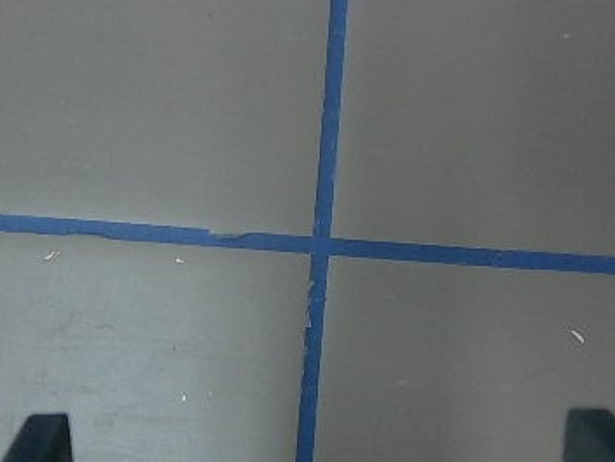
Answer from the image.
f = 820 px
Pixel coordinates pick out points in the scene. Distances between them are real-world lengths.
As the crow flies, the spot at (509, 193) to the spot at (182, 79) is 19.5cm.
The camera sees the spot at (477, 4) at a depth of 46.7cm.
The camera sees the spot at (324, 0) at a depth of 46.3cm.
